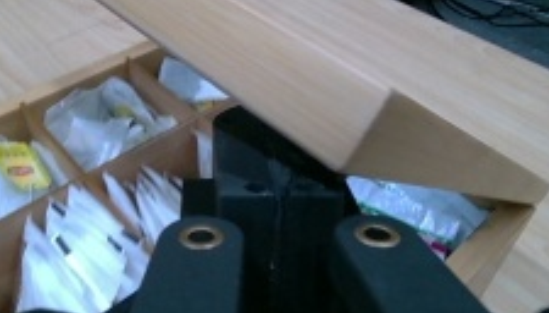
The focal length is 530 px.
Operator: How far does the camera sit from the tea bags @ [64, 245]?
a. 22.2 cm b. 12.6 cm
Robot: a
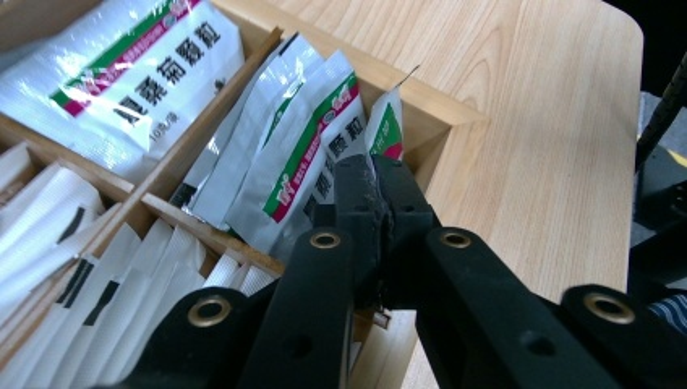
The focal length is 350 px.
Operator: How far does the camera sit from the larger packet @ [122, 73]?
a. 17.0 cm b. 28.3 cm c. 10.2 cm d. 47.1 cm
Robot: c
